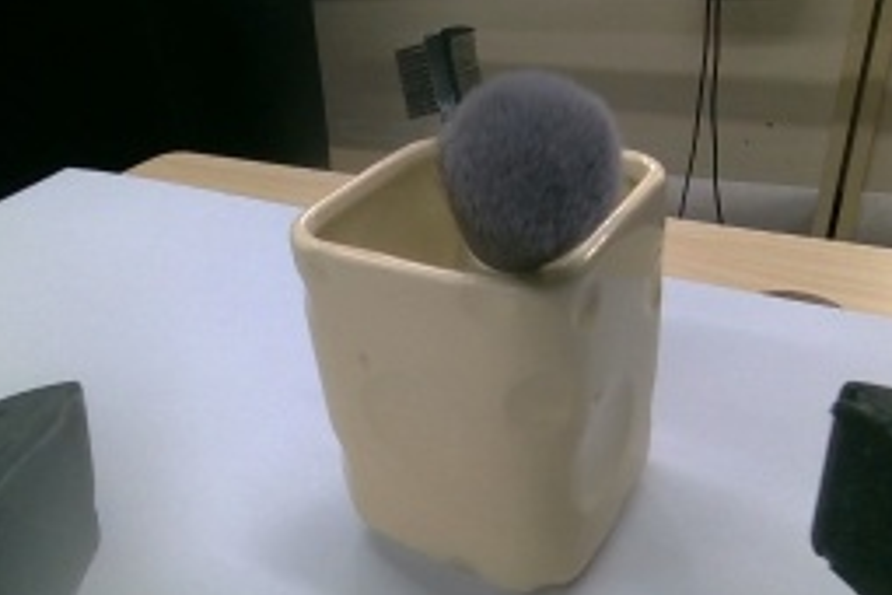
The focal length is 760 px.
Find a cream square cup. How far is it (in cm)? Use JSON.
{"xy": [484, 365], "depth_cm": 17.3}
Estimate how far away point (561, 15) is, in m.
1.375
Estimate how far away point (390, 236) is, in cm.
23.3
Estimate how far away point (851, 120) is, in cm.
123.6
